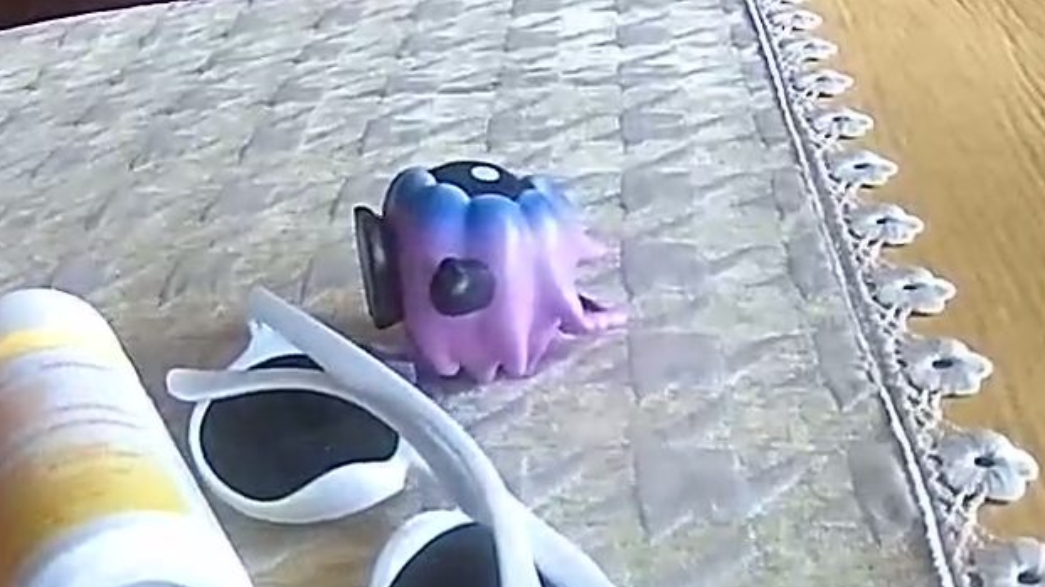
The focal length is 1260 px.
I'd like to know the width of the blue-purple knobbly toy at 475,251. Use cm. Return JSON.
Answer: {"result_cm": 5.0}
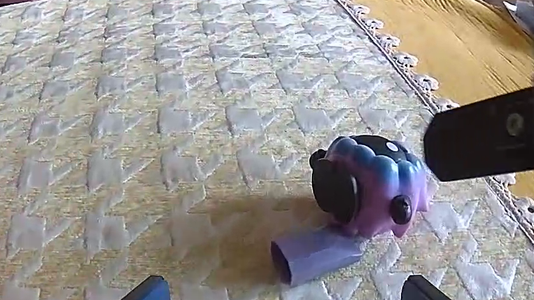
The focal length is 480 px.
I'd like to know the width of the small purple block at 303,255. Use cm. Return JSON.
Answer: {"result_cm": 2.0}
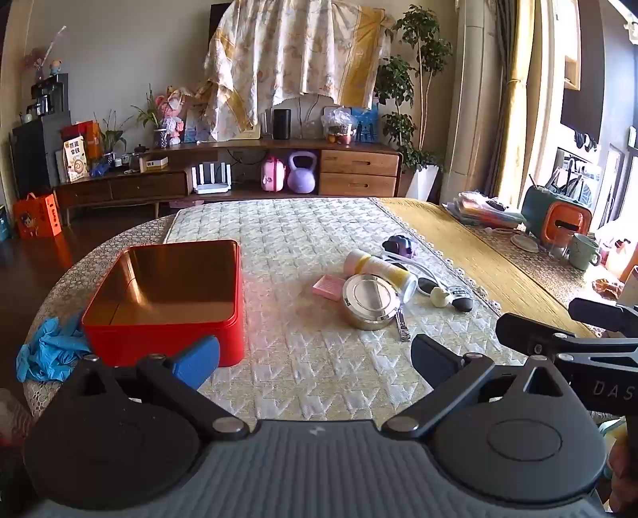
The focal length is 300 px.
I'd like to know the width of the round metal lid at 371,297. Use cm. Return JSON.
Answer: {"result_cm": 7.2}
